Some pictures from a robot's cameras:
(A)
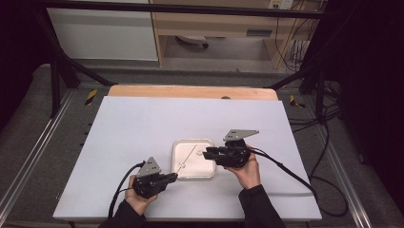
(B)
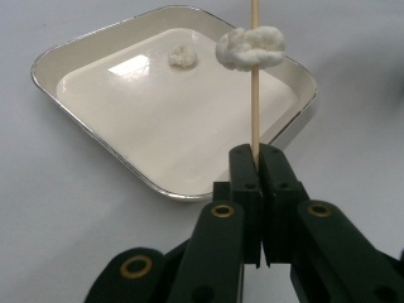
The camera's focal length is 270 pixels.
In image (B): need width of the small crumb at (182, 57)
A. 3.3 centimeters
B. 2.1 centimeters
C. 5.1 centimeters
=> B
